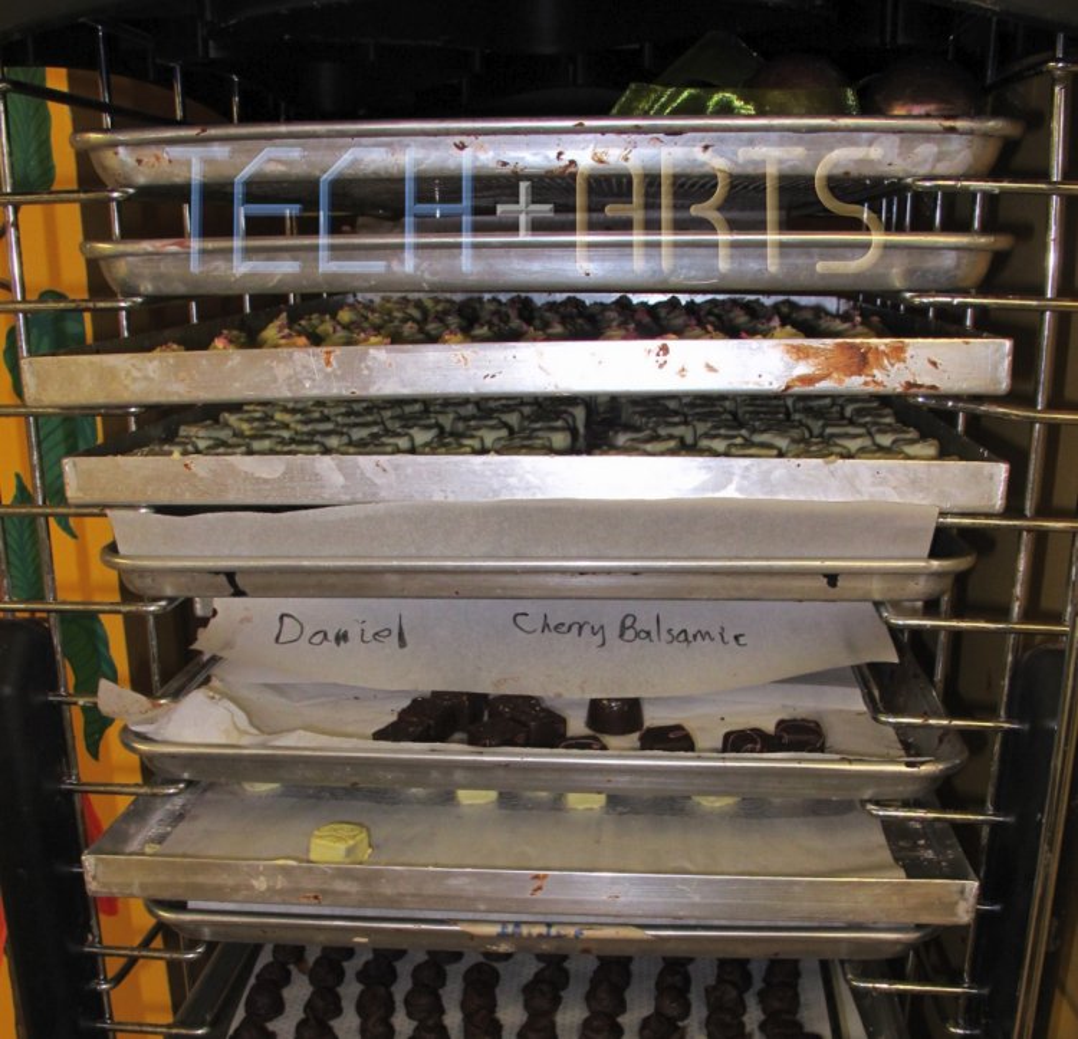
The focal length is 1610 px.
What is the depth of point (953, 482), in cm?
74.9
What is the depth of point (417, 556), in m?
0.78
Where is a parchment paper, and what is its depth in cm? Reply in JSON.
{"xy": [541, 533], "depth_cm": 76.9}
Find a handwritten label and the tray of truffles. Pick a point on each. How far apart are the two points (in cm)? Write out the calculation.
Handwritten label: at (544, 644), depth ≈ 84.8 cm
Tray of truffles: at (525, 354), depth ≈ 74.8 cm
Offset across the image ≈ 14.3 cm
Depth offset = 84.8 − 74.8 = 10.0 cm
Straight-line distance = √(offset across the image² + depth offset²) = √(14.3² + 10.0²) = 17.4 cm
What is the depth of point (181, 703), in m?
0.82
